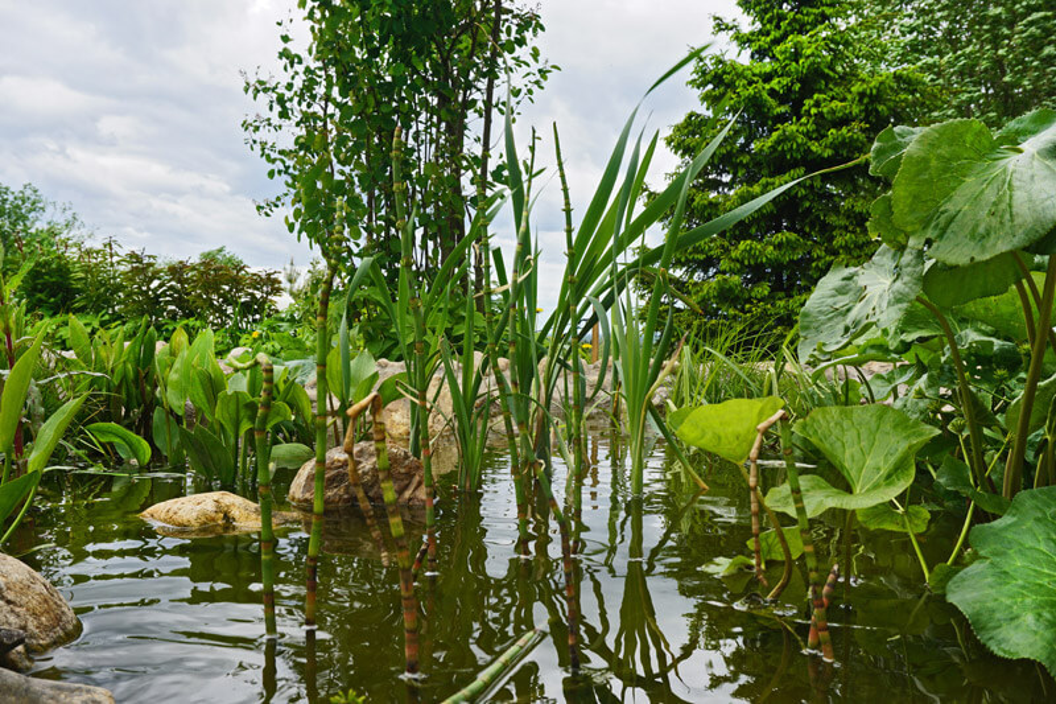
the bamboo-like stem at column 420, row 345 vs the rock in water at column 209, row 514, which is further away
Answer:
the rock in water
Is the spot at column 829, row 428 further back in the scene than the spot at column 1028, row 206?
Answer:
yes
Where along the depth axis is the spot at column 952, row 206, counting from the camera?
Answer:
894 mm
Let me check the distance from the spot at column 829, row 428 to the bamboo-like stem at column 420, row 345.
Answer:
511 mm
